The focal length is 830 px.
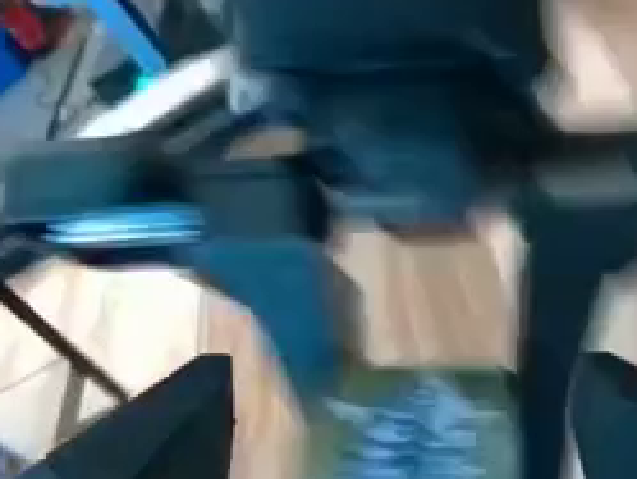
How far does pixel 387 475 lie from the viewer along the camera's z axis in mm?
123

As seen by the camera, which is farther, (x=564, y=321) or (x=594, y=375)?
(x=564, y=321)

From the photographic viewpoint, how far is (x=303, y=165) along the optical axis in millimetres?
167

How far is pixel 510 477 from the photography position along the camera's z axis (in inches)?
4.73

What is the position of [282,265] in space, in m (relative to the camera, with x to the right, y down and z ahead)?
(-0.007, 0.005, 0.159)

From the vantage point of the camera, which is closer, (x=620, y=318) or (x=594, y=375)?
(x=594, y=375)

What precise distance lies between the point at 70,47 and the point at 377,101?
12.326 ft

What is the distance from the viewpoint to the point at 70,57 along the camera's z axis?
141.10 inches

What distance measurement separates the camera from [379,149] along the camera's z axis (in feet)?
0.523

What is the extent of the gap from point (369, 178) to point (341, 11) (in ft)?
0.175

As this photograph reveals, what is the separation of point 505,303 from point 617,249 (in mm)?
197

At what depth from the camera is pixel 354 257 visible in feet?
1.373

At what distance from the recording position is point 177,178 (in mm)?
170

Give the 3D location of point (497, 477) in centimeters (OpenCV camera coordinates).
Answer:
(2.6, 3.5, 12.0)

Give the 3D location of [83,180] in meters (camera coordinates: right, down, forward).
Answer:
(-0.047, -0.012, 0.166)

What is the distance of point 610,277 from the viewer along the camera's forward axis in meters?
0.150

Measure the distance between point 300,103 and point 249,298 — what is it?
0.039 m

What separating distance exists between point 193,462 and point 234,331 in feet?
1.145

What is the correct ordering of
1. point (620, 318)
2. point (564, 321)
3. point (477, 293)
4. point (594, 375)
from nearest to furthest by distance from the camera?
point (594, 375) < point (564, 321) < point (620, 318) < point (477, 293)

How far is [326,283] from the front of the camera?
16.1 centimetres

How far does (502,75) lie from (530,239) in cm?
3.0

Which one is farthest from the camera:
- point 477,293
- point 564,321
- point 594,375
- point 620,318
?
point 477,293
